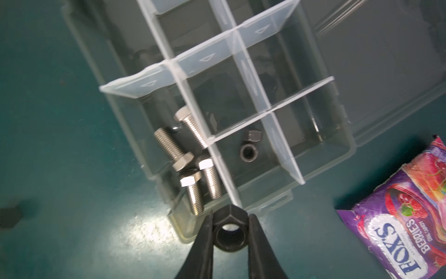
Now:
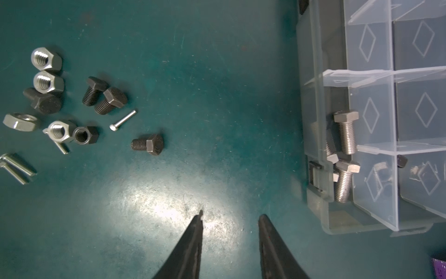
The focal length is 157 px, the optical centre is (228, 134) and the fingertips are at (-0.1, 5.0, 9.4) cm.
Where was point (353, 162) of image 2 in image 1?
[210, 155]
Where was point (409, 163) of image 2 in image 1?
[264, 134]
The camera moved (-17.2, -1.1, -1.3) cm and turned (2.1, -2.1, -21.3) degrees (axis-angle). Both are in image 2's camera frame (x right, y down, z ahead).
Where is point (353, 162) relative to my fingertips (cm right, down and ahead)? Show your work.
Match in image 1: (210, 155)
Lens distortion: small
With the camera's turn undone = (210, 155) rotated by (-2.1, 2.1, 21.3) degrees = (208, 154)
Parallax in x = 208 - 353 = -145 px
Pixels from centre = 208 - 228 = -20 px
Depth = (focal length · move right - pixels from centre · move ahead) / parallax = (157 · (-17.2) - (-20) · (-1.3)) / (-145) = (-2700.4 - 26) / (-145) = -2726.4 / (-145) = 18.8 cm
Right of the camera ≈ 14.9 cm
Down from the camera ≈ 3.1 cm
From the fingertips = (right, down, depth) - fingertips = (14.9, 3.1, 18.8) - (-0.1, 5.0, 9.4) = (15.0, -1.9, 9.4) cm
Is that point where the fingertips would close? no
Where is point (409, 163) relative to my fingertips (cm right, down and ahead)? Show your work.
Match in image 1: (264, 134)
Lens distortion: small
With the camera's turn undone = (264, 134) rotated by (-2.1, 2.1, 21.3) degrees = (267, 154)
Parallax in x = 267 - 409 = -142 px
Pixels from centre = 267 - 228 = 39 px
Depth = (focal length · move right - pixels from centre · move ahead) / parallax = (157 · (-17.2) - 39 · (-1.3)) / (-142) = (-2700.4 - (-50.7)) / (-142) = -2649.7 / (-142) = 18.7 cm
Right of the camera ≈ 21.6 cm
Down from the camera ≈ 3.3 cm
From the fingertips = (right, down, depth) - fingertips = (21.6, 3.3, 18.7) - (-0.1, 5.0, 9.4) = (21.7, -1.7, 9.3) cm
Is that point where the fingertips would close? no
